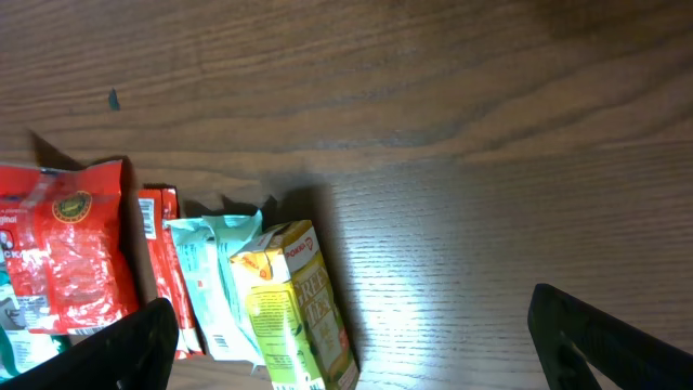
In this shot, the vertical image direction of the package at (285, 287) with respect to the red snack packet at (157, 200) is down.
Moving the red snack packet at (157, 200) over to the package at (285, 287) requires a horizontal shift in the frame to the right.
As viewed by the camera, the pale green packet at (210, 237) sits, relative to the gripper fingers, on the left.
